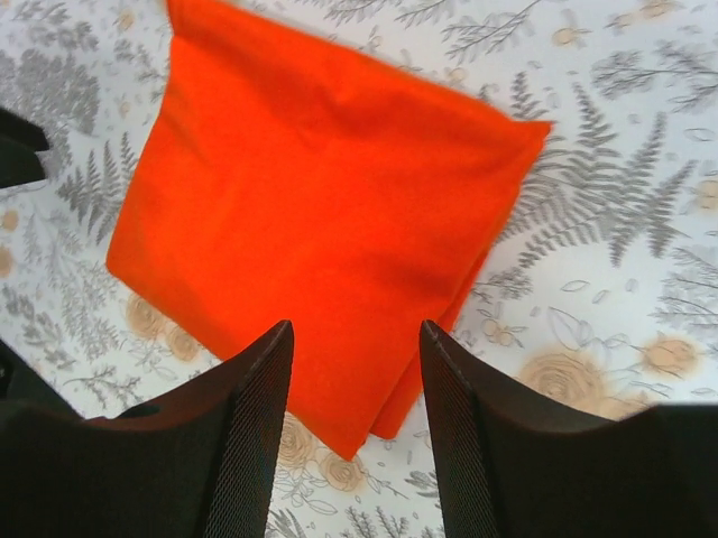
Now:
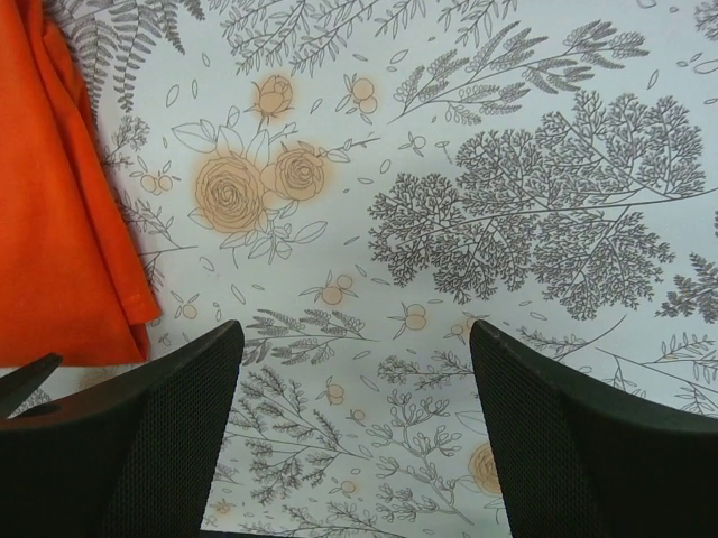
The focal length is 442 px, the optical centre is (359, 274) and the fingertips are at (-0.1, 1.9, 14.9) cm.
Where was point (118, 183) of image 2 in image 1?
[463, 306]
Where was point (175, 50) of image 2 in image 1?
[608, 259]
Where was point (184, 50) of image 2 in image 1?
[617, 265]
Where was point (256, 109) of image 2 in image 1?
[643, 352]
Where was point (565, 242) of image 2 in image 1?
out of view
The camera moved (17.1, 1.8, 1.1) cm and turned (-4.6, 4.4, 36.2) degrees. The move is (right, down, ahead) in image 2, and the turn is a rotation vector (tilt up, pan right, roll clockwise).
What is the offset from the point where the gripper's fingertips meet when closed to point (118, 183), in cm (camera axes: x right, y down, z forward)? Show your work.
Match in image 1: (463, 306)
Lens distortion: small
Corrected for the turn = (463, 306) rotated by (4.6, -4.4, -36.2) degrees = (418, 216)
Shift in x = 418 − 118 = 300 px
Pixels from centre = 418 − 359 = 59 px
Depth = (focal length × move right − pixels from centre × move ahead) ÷ shift = (442 × 17.1 − 59 × 1.1) ÷ 300 = (7558.2 − 64.9) ÷ 300 = 7493.3 ÷ 300 = 25.0 cm
Right of the camera ≈ -13.8 cm
Down from the camera ≈ -5.2 cm
Offset = (right, down, depth) − fingertips = (-13.8, -5.2, 25.0) − (-0.1, 1.9, 14.9) = (-13.7, -7.1, 10.1) cm
Is that point where the fingertips would close? no
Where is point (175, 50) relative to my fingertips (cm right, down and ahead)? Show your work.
Match in image 1: (608, 259)
Lens distortion: small
Corrected for the turn = (608, 259) rotated by (4.6, -4.4, -36.2) degrees = (505, 95)
Shift in x = 505 − 175 = 330 px
Pixels from centre = 505 − 359 = 146 px
Depth = (focal length × move right − pixels from centre × move ahead) ÷ shift = (442 × 17.1 − 146 × 1.1) ÷ 330 = (7558.2 − 160.6) ÷ 330 = 7397.6 ÷ 330 = 22.4 cm
Right of the camera ≈ -9.4 cm
Down from the camera ≈ -11.5 cm
Offset = (right, down, depth) − fingertips = (-9.4, -11.5, 22.4) − (-0.1, 1.9, 14.9) = (-9.3, -13.4, 7.5) cm
Is that point where the fingertips would close? no
